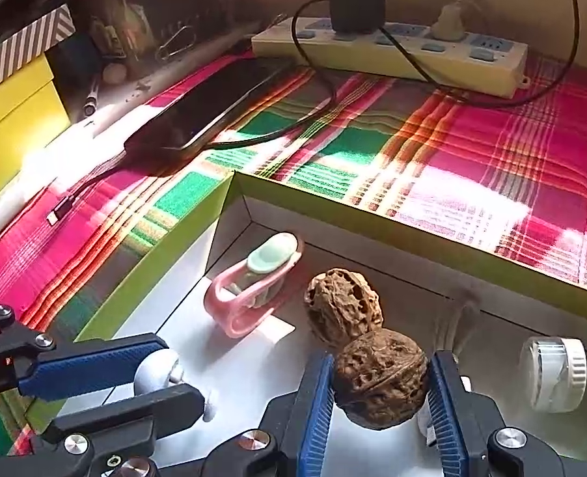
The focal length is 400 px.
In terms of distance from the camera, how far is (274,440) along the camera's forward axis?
3.13 inches

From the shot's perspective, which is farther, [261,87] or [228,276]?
[261,87]

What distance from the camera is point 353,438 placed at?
12.9 centimetres

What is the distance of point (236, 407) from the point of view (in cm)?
14.6

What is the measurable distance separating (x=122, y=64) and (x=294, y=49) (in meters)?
0.25

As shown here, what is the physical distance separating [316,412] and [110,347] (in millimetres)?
82

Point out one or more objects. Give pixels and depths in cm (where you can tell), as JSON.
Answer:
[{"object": "white cable", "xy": [454, 327]}, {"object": "white cap", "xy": [552, 373], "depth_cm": 10.2}, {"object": "brown walnut", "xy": [380, 379], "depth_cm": 10.2}]

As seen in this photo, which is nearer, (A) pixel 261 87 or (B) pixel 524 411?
(B) pixel 524 411

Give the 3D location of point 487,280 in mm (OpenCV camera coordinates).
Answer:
(71, 15, 135)

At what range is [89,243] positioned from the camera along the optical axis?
0.794ft

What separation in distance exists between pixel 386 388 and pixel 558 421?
74 mm

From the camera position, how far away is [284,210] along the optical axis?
18.6 centimetres

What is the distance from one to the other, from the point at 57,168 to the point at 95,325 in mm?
259

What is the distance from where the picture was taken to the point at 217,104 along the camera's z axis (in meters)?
0.30

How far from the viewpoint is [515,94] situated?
266mm

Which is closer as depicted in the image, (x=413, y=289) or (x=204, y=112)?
(x=413, y=289)

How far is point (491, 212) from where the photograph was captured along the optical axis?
18.4 centimetres

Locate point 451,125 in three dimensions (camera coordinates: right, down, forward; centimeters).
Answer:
(10.3, -7.7, 24.4)
